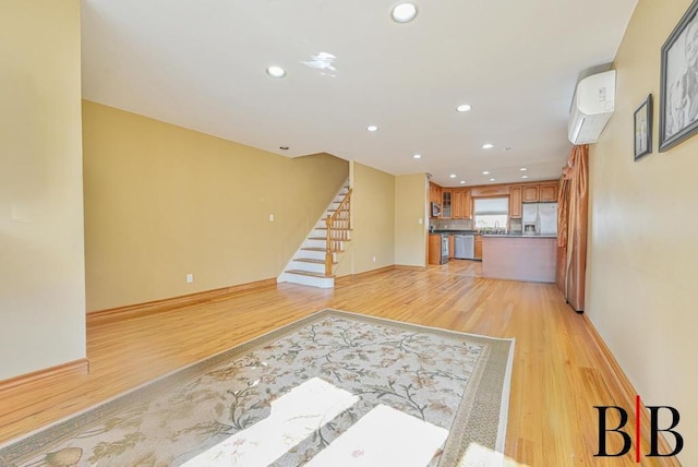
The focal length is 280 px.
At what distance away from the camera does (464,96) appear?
292cm

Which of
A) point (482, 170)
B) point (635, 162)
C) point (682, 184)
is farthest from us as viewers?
point (482, 170)

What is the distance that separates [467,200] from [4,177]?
9519 millimetres

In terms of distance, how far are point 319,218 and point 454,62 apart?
178 inches

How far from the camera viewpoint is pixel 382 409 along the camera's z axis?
162 centimetres

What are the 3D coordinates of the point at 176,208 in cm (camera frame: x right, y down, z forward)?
(-231, -33, 380)

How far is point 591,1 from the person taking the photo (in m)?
1.70

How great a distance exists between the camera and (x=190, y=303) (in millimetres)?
3877

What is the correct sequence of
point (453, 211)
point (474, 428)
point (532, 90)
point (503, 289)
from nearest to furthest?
point (474, 428) < point (532, 90) < point (503, 289) < point (453, 211)

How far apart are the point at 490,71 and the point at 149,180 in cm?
393

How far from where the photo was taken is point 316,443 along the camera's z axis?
4.48ft

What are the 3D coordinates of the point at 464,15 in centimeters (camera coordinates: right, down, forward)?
(73, -139, 181)

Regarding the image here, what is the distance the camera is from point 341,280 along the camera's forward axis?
5480mm

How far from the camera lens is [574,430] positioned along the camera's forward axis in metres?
1.46

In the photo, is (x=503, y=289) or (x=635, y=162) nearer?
(x=635, y=162)

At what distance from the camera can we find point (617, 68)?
215 centimetres

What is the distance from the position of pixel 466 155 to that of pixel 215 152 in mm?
4264

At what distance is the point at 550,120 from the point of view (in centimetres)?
349

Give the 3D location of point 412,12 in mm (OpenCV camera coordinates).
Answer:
(402, -1391, 1790)

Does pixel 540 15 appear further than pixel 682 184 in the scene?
Yes

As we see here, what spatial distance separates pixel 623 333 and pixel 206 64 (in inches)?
146

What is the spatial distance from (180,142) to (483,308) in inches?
182
